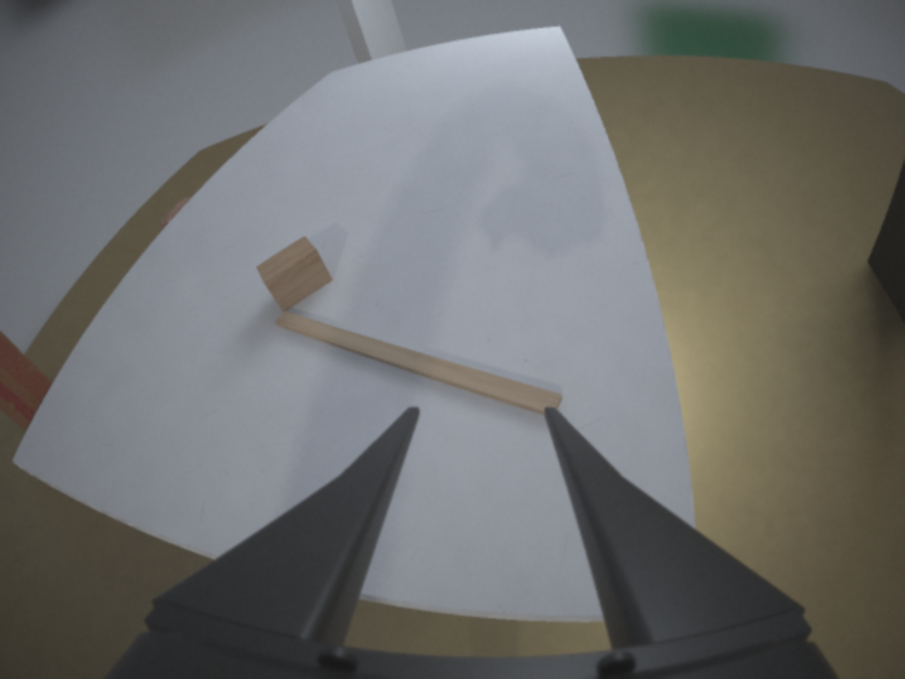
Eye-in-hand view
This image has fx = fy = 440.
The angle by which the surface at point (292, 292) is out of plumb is 0 degrees.
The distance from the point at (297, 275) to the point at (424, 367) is 18.2 cm.
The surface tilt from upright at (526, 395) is 90 degrees.
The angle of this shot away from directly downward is 43 degrees.
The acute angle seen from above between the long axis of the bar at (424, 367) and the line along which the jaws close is 26 degrees.
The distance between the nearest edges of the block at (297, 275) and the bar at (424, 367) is 0.7 cm.
